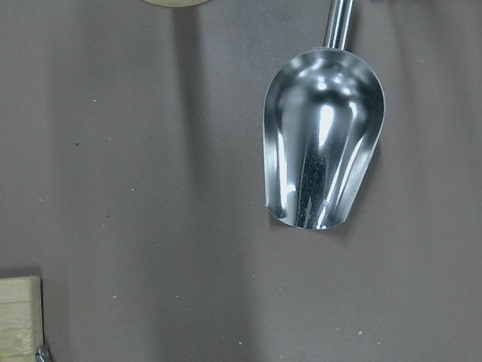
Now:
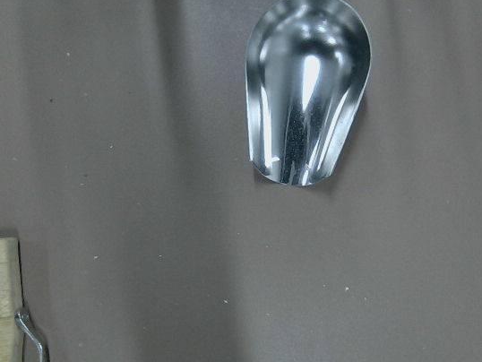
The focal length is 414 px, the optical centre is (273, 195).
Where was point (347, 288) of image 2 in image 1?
[360, 333]
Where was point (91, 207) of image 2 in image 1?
[112, 247]
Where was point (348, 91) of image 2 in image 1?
[362, 139]
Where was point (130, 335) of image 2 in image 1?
out of view
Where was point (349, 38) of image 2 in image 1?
[363, 89]
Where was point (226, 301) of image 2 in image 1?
[240, 343]
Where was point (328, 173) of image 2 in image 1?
[342, 218]
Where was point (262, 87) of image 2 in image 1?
[279, 133]
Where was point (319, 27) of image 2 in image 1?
[334, 79]
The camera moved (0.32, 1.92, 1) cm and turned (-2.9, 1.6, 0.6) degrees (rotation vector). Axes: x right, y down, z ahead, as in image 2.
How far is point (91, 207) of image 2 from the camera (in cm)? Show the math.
Same point in image 1: (112, 247)
Lens distortion: small
Corrected for the turn = (112, 247) rotated by (2.9, -1.6, -0.6) degrees = (100, 228)
Parallax in y = 228 - 207 = 21 px
Pixels from centre = 228 - 195 = 33 px
Depth = (focal length * move down - pixels from centre * move ahead) / parallax = (414 * 1.92 - 33 * 1) / 21 = (794.88 - 33) / 21 = 761.88 / 21 = 36.3 cm
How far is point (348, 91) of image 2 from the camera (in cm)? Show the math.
Same point in image 1: (362, 139)
Lens distortion: small
Corrected for the turn = (362, 139) rotated by (2.9, -1.6, -0.6) degrees = (350, 117)
Parallax in y = 117 - 91 = 26 px
Pixels from centre = 117 - 195 = -78 px
Depth = (focal length * move down - pixels from centre * move ahead) / parallax = (414 * 1.92 - (-78) * 1) / 26 = (794.88 - (-78)) / 26 = 872.88 / 26 = 33.6 cm
